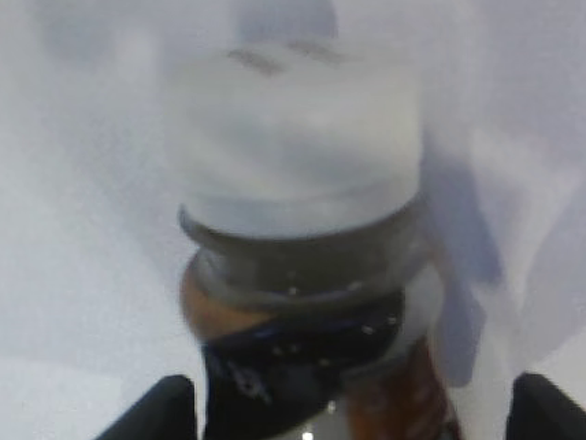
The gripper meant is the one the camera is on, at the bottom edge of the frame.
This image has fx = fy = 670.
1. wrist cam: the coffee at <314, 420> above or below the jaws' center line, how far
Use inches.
0.8 inches up.
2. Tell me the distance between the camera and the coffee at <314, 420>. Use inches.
3.4 inches.
